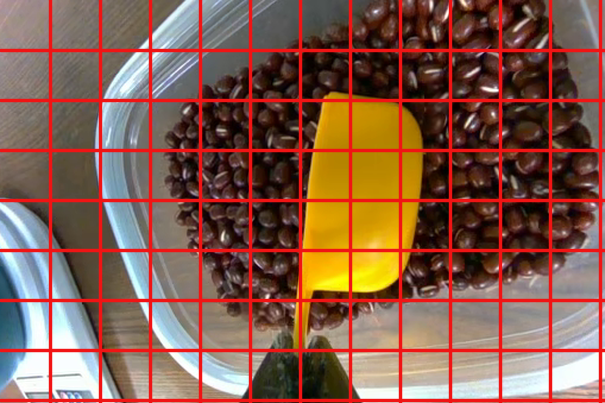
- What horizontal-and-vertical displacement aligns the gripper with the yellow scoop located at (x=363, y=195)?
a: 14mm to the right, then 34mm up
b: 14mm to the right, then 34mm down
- a: 14mm to the right, then 34mm up
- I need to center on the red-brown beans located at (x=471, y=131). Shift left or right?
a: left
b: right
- b: right
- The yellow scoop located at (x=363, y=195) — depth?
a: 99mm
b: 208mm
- a: 99mm
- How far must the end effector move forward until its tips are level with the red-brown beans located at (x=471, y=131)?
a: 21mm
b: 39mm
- b: 39mm
